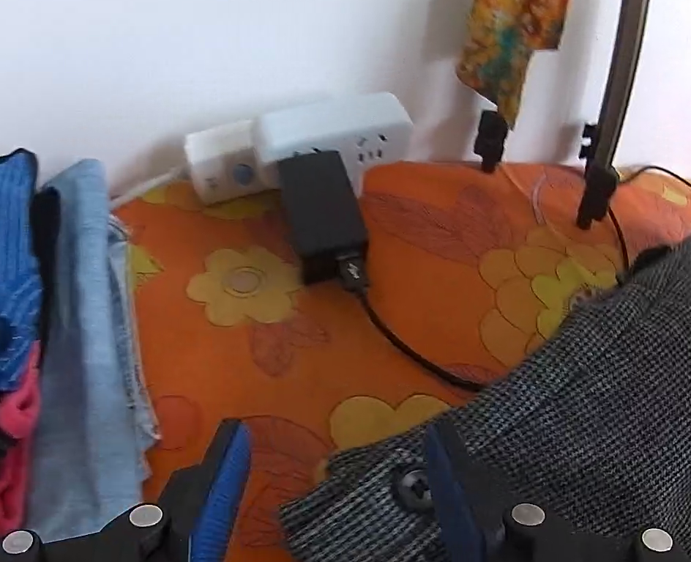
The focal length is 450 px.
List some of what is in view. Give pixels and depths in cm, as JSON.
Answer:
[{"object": "orange flowered bedspread", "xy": [258, 354], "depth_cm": 21.5}, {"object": "grey houndstooth pants", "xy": [660, 434], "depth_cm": 13.5}, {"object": "black adapter", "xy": [323, 218], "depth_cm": 22.5}, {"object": "black button", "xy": [413, 487], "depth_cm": 13.6}, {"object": "power strip", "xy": [301, 145], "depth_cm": 24.3}]

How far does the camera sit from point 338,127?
0.25 meters

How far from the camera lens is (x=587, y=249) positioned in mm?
283

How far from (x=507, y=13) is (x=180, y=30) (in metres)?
0.21

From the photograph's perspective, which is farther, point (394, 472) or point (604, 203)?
point (604, 203)

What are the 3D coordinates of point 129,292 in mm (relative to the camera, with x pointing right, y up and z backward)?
(-126, -5, -240)

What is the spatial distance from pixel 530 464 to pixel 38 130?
35.4 cm

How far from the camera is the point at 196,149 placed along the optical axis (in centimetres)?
27.0

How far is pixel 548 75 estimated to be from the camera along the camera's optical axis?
30.7 cm

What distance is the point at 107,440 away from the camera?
0.472 feet

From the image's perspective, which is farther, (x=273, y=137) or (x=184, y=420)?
(x=273, y=137)

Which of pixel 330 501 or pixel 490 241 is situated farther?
pixel 490 241

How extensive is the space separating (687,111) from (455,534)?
0.48 m

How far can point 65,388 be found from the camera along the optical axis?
0.513 feet

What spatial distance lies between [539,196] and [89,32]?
0.34 m

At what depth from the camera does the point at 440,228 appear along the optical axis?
0.29 metres

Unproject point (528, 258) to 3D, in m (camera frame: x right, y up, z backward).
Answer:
(0.117, 0.016, -0.271)

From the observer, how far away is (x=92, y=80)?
0.808 ft
